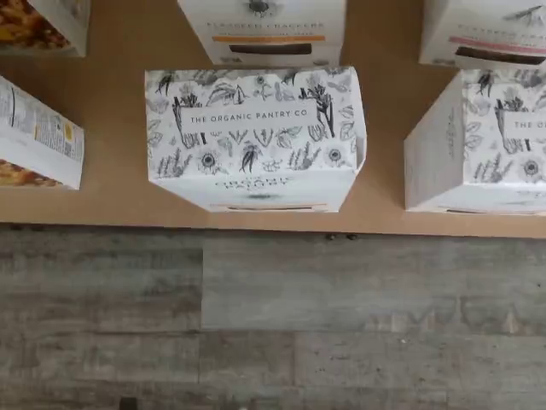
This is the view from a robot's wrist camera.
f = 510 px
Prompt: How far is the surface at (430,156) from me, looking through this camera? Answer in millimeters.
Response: approximately 361 millimeters

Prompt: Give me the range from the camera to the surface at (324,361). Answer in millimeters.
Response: approximately 519 millimeters

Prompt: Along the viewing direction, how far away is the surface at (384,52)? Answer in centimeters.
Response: approximately 48.1 centimeters

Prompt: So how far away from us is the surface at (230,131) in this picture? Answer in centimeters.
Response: approximately 28.6 centimeters

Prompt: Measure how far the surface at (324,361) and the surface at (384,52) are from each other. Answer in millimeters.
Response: approximately 305 millimeters

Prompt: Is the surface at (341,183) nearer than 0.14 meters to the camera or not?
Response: no

